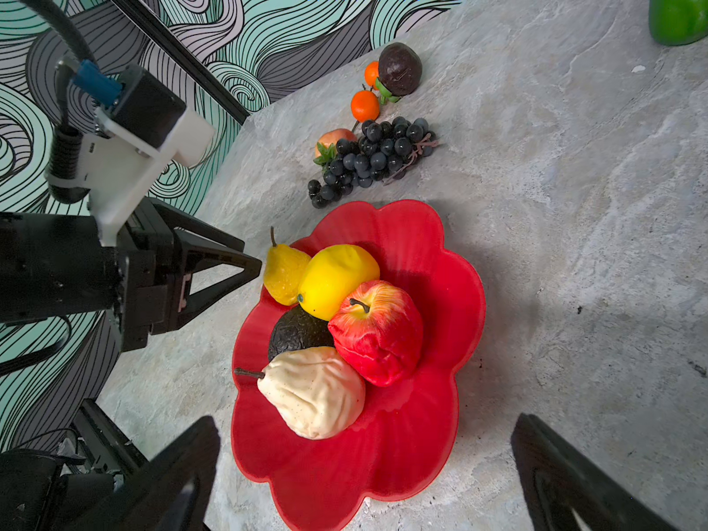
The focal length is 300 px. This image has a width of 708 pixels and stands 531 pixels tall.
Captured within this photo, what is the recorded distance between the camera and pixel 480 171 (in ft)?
0.979

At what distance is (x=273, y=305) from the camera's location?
1.098 feet

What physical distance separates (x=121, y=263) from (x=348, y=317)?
0.143 m

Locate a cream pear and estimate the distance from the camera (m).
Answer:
(314,395), 0.214 m

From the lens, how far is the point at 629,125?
23.1 cm

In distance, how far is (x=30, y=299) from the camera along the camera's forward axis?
0.540 ft

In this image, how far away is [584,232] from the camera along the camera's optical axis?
0.218 metres

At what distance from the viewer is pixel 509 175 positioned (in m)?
0.277

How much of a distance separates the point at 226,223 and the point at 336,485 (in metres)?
0.510

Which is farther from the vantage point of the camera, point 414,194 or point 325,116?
point 325,116

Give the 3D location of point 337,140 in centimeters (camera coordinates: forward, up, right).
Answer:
(39.6, 15.7, -2.1)

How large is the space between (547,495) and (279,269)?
0.258m

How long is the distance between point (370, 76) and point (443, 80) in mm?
114

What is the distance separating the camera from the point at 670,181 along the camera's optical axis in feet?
0.656

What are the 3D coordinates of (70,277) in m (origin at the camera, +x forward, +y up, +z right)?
(0.173, -0.006, -0.158)

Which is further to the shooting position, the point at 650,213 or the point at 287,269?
the point at 287,269

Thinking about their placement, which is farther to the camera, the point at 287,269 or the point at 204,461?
the point at 287,269

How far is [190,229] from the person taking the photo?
0.244m
